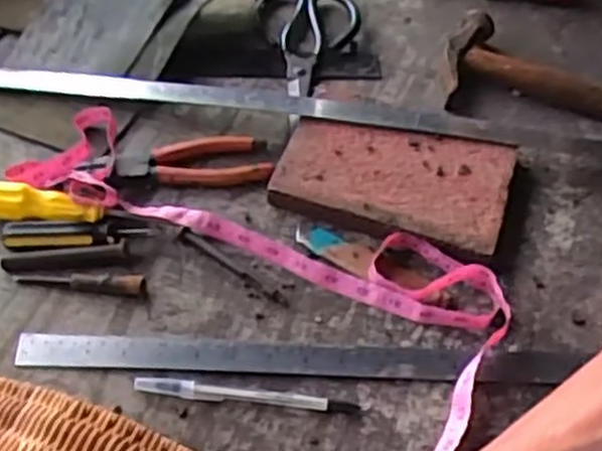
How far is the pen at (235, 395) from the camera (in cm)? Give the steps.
Opposite edges: (133, 381), (362, 410)
Real size across the line of sight ≈ 15.5 cm
Size in pixels = √((362 - 133)² + (410 - 381)²) = 231 px
Focal length ≈ 810 px
Distance from the camera = focal length × real size / size in pixels = 810 × 15.5 / 231 = 54.4 cm
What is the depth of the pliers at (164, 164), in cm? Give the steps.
Opposite edges: (77, 166), (273, 165)
Real size across the line of sight ≈ 16.2 cm
Size in pixels = √((273 - 77)² + (166 - 165)²) = 196 px
Distance from the camera = focal length × real size / size in pixels = 810 × 16.2 / 196 = 66.9 cm
